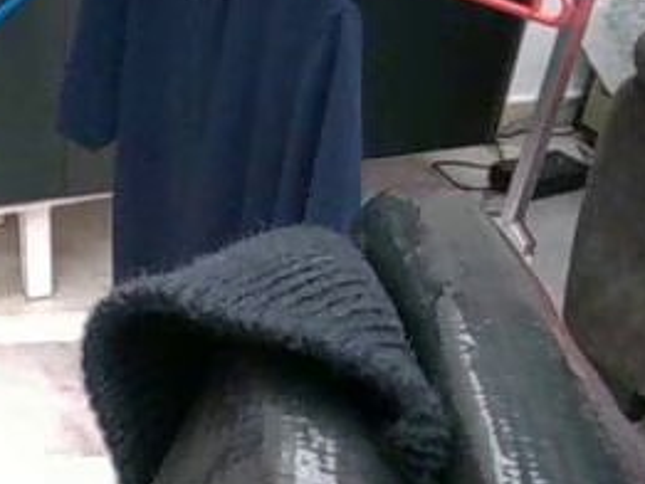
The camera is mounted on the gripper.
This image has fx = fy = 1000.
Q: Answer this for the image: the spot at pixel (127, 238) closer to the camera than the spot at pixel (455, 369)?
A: no
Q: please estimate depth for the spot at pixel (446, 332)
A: 7.0 cm
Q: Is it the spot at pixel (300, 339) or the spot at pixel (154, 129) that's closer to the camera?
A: the spot at pixel (300, 339)
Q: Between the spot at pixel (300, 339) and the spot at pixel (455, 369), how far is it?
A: 1.1 cm
